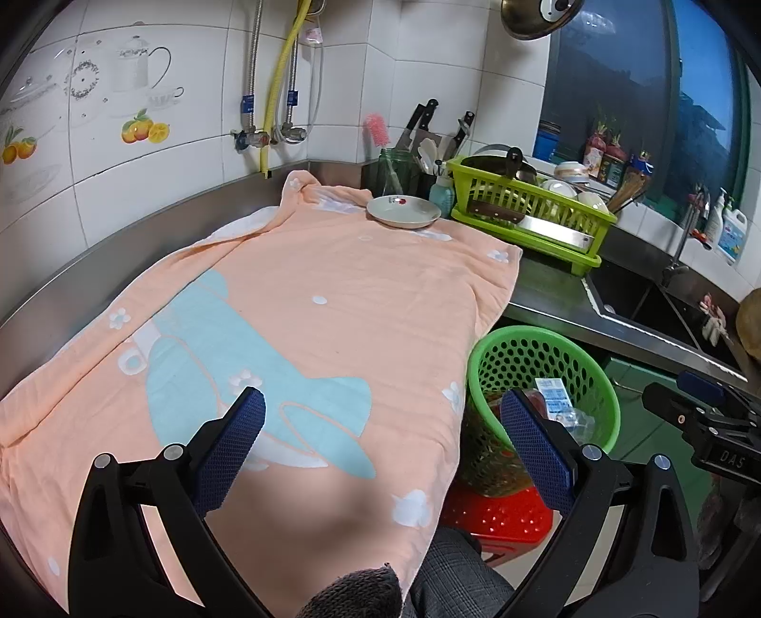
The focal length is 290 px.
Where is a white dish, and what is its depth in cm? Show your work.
Pixel: (397, 211)
Endpoints: (367, 206), (439, 217)
Apparent size = √((439 - 367)² + (217 - 206)²) = 73 px
Actual size ≈ 18.1 cm
Depth = focal length × actual size / apparent size = 290 × 18.1 / 73 = 71.9 cm
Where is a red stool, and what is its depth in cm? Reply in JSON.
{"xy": [511, 526], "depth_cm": 39.9}
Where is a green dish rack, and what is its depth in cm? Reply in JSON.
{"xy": [479, 185], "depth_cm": 58.8}
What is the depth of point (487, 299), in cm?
47.8
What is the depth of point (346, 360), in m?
0.332
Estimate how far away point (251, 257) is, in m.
0.497
